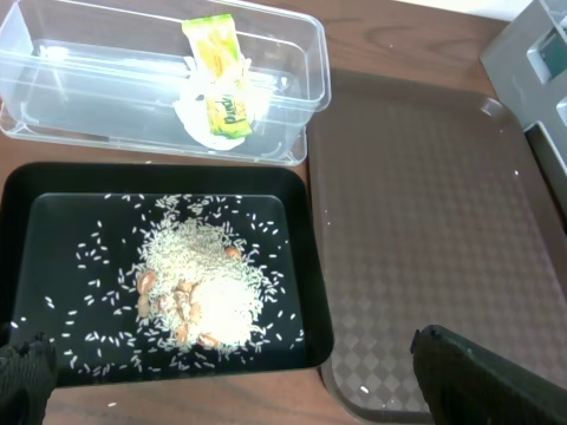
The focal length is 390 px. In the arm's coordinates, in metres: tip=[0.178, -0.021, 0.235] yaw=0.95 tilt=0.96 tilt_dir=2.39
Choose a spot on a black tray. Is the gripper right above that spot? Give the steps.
Black tray: pixel (60, 196)
Where the gripper would land: (172, 395)
Gap right in the picture: about -0.122 m
Gap up in the picture: about 0.170 m
Picture right, in the arm's axes = (cos(yaw), sin(yaw)) = (cos(0.95), sin(0.95)) = (0.582, 0.813)
Picture up, in the arm's axes = (-sin(yaw), cos(yaw)) = (-0.813, 0.582)
Move = gap right * picture right + gap up * picture up = -0.122 * (0.582, 0.813) + 0.170 * (-0.813, 0.582) = (-0.209, 0.000) m
Goal = tip + move = (0.178, -0.021) + (-0.209, 0.000) = (-0.031, -0.021) m
Length of the move = sqrt((-0.209)^2 + 0.000^2) = 0.209 m
Lined up (within 0.02 m)? 0.209 >= 0.02, so no
